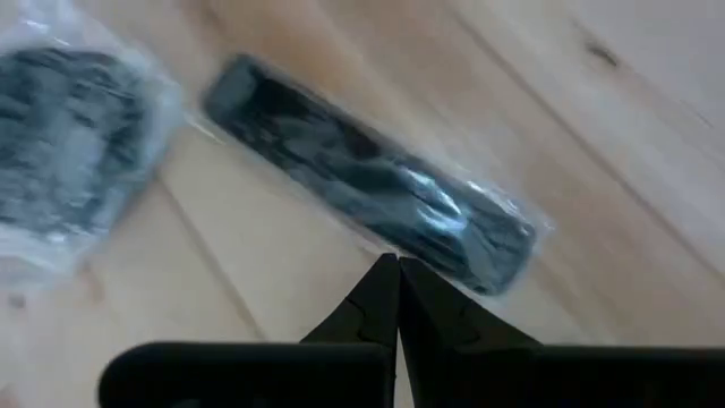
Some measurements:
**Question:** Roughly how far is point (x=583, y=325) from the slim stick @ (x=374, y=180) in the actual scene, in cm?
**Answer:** 7.8 centimetres

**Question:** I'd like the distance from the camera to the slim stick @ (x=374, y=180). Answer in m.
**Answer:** 0.126 metres

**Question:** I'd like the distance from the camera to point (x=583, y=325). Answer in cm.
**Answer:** 10.9 centimetres

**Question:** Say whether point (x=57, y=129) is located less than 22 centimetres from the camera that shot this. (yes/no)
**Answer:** yes

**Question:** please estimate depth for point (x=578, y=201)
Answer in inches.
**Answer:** 4.5 inches

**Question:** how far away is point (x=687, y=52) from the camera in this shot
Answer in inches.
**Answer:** 4.5 inches

